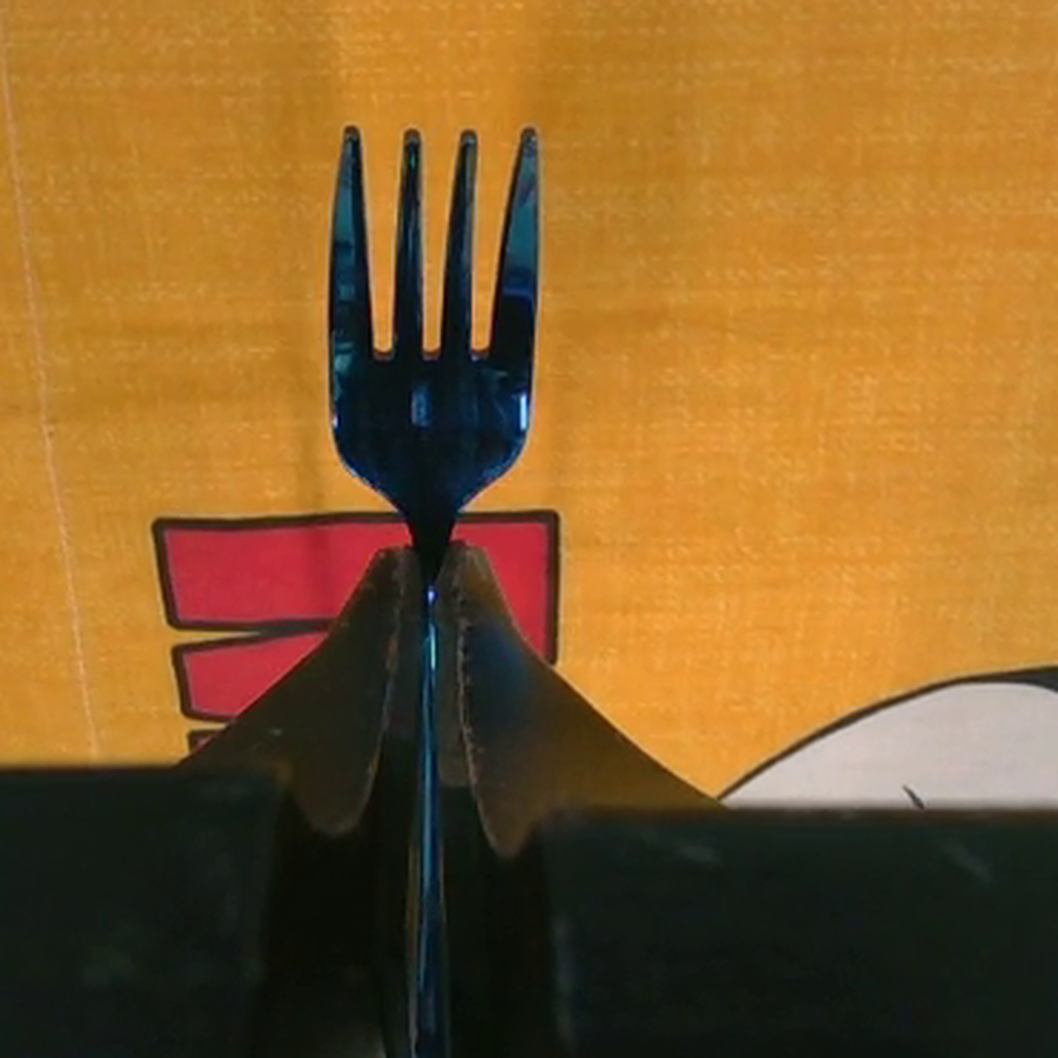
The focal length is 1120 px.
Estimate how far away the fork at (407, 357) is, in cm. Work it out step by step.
Physical size ≈ 2.4 cm
Opposite edges: (330, 357), (533, 357)
Apparent size = 533 - 330 = 203 px
Depth = focal length * physical size / apparent size = 1120 * 2.4 / 203 = 13.2 cm
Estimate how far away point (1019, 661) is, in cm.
21.5
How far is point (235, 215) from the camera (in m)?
0.179
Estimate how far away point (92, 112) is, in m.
0.172
